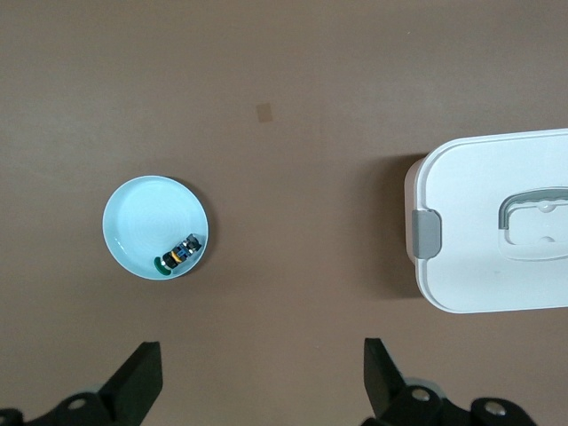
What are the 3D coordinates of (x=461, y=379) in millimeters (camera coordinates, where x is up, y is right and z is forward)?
(-308, 330, 646)

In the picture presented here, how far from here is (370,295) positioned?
62.3cm

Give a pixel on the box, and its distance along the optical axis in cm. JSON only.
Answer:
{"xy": [479, 267], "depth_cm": 45.0}

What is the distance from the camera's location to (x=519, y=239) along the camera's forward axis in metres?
0.441

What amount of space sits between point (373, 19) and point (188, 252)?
0.485 meters

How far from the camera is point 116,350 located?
2.142 feet

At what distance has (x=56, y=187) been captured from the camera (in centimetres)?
60.4

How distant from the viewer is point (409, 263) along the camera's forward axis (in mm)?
611

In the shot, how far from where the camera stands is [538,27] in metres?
0.544

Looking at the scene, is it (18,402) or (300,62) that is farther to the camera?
(18,402)

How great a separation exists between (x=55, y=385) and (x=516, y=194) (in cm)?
86.0

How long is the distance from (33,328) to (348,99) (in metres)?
0.717

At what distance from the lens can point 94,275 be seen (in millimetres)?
629

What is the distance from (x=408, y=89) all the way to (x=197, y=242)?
0.438 m

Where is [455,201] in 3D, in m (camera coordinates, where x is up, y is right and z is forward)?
(0.019, 0.215, 0.437)

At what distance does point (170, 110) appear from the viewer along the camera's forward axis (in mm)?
578

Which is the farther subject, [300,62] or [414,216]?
[300,62]

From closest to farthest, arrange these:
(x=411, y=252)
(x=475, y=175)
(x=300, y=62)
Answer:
(x=475, y=175) → (x=411, y=252) → (x=300, y=62)
